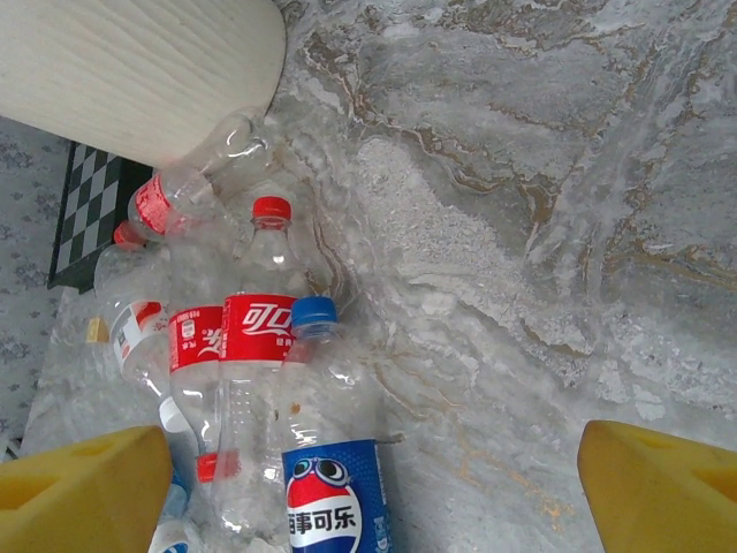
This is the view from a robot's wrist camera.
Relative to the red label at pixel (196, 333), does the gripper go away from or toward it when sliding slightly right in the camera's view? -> away from
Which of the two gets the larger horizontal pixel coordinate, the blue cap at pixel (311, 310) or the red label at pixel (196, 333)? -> the blue cap
